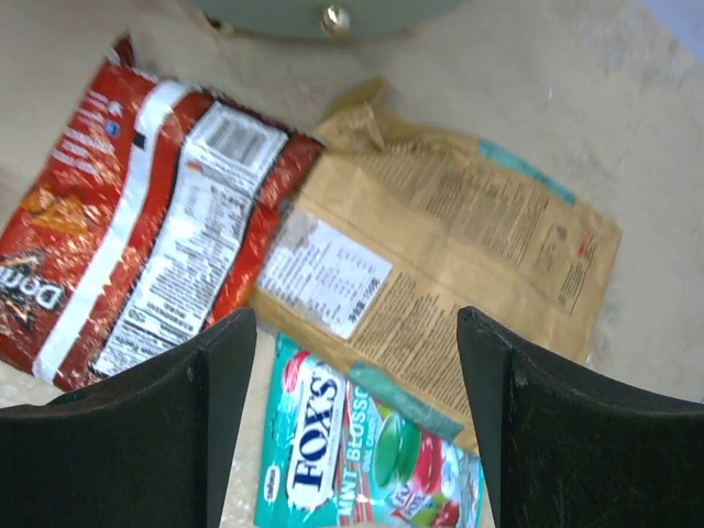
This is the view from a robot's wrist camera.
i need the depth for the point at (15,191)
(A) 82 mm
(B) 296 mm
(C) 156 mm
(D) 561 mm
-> B
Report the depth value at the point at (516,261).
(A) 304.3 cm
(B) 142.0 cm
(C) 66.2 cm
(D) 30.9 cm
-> D
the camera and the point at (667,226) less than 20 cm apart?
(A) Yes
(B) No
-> B
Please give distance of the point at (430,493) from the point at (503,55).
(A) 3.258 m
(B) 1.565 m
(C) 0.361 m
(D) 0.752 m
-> C
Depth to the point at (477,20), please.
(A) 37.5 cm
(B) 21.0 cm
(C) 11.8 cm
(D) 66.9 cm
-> A
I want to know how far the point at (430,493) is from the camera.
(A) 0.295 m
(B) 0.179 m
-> A
